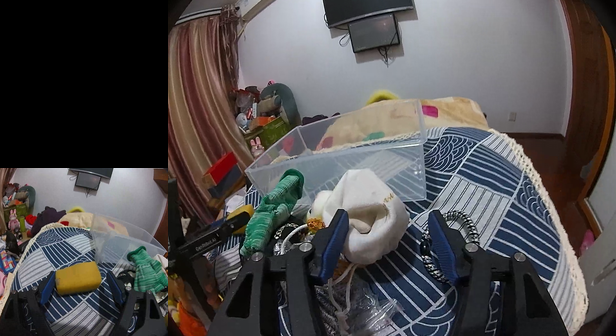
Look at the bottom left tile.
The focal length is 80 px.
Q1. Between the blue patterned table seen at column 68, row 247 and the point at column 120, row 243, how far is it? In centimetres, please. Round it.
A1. Close to 12 cm.

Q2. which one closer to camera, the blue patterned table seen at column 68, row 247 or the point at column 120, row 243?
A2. It's the point at column 120, row 243.

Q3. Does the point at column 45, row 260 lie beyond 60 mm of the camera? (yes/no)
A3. yes

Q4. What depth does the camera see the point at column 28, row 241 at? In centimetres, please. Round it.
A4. About 48 cm from the camera.

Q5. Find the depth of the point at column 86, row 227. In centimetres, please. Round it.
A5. The point at column 86, row 227 sits about 59 cm away.

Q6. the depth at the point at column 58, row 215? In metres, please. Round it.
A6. Its depth is about 0.62 m.

